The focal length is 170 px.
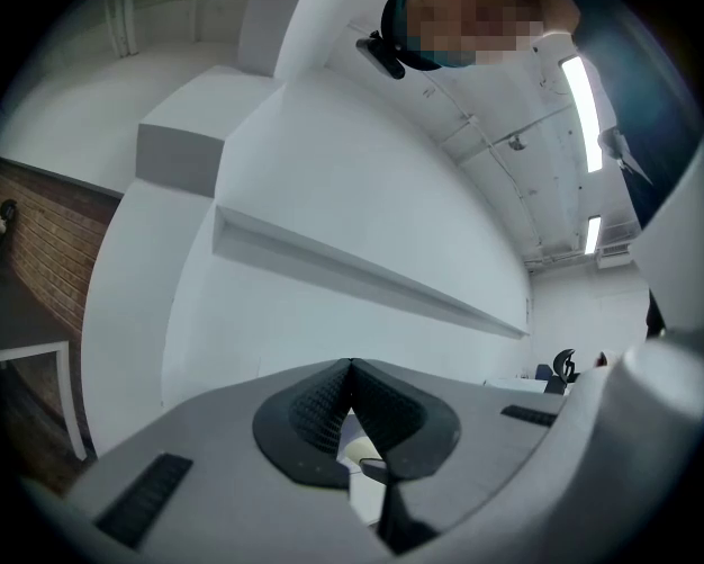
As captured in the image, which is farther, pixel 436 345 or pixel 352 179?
pixel 436 345

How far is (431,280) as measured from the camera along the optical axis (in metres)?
0.947

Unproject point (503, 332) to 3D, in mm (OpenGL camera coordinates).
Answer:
(2117, -722, -1867)

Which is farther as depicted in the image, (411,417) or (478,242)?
(478,242)

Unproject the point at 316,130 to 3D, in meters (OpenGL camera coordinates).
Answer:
(-0.187, 0.803, -0.700)

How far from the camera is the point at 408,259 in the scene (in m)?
0.874

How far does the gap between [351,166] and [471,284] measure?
124.1cm

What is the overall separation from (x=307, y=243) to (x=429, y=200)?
0.912 metres

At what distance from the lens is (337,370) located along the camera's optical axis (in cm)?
9.2

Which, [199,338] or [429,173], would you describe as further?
[429,173]

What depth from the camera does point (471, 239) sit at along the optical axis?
1.329 m

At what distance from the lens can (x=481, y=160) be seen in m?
1.396

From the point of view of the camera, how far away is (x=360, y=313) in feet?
2.887

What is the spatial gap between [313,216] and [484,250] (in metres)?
1.707

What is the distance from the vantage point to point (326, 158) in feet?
2.328

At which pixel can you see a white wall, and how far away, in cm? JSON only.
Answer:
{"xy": [328, 172], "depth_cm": 70.6}

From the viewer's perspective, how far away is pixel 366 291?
0.914m

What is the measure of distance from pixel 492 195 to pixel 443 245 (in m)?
1.769
